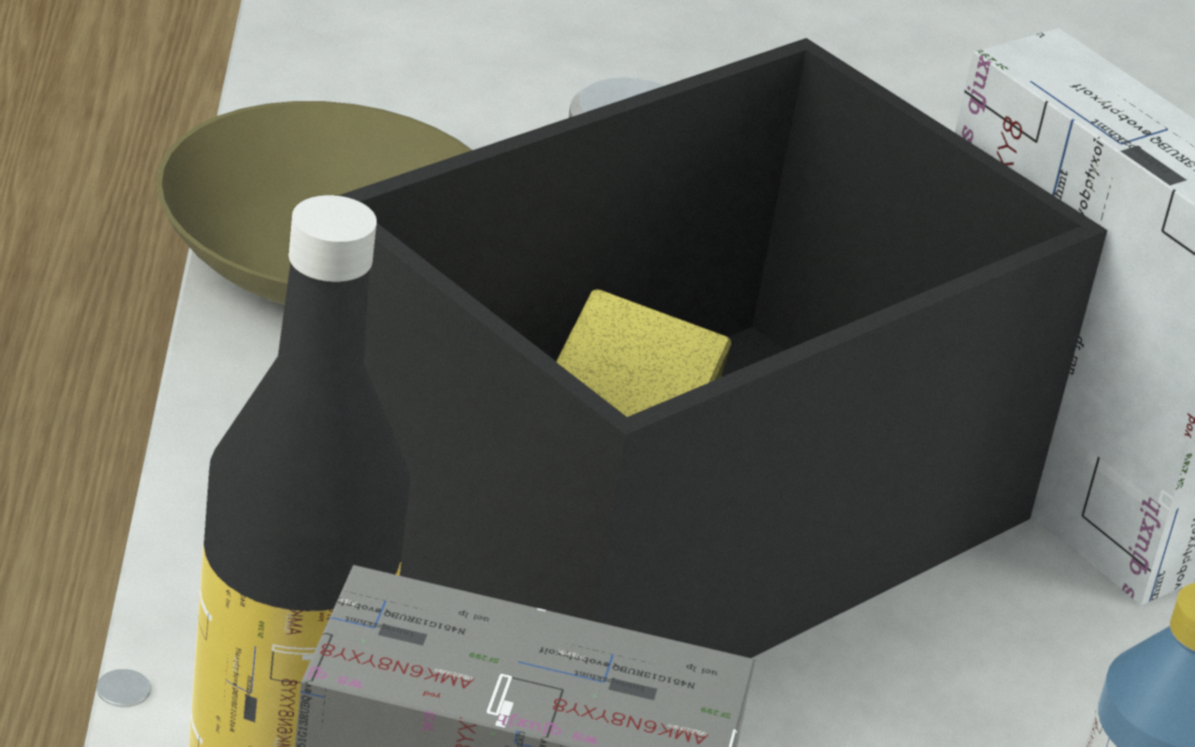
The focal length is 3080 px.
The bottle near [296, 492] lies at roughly 4 feet from the camera.
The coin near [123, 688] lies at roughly 4 feet from the camera.
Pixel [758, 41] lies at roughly 6 feet from the camera.
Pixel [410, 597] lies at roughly 3 feet from the camera.
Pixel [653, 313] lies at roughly 5 feet from the camera.
